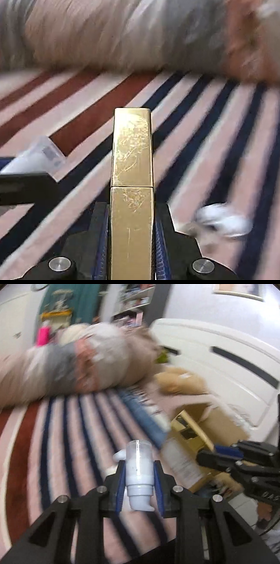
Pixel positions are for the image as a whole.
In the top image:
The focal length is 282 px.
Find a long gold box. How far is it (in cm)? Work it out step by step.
Pixel: (131, 194)
Edge pixels: (109, 201), (154, 201)
Apparent size = 154 − 109 = 45 px
Actual size ≈ 1.9 cm
Distance from the camera = focal length × actual size ÷ apparent size = 282 × 1.9 ÷ 45 = 11.9 cm
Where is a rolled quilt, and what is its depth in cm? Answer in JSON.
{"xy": [149, 29], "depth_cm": 62.6}
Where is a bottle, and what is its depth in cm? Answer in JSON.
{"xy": [39, 154], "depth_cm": 18.0}
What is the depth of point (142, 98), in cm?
62.0
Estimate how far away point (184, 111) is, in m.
0.55
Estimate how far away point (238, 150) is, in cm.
43.1
